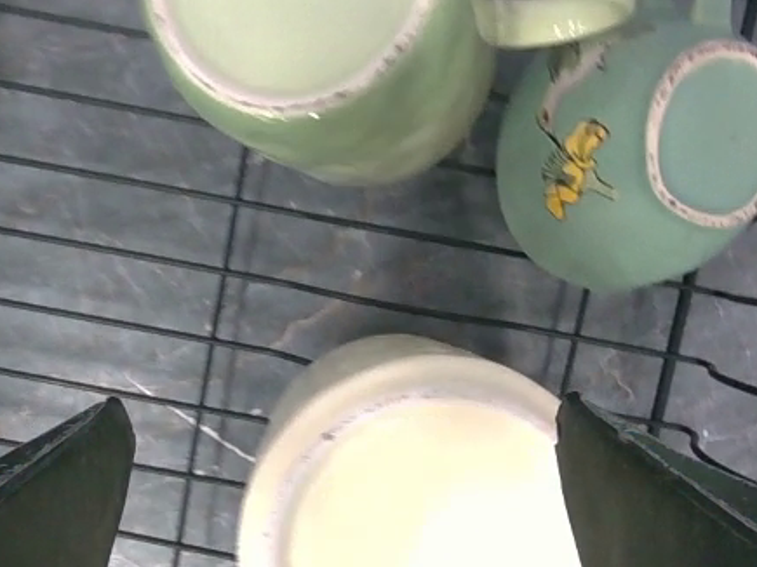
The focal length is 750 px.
**Question:** Would a leftward sideways sweep of the gripper, in the camera's view, be the direction that could clip the pale green cup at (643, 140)?
**Answer:** no

**Question:** If x were measured leftward from the right edge, which of the pale green cup and the image centre would have the higher x, the centre or the object?
**Answer:** the centre

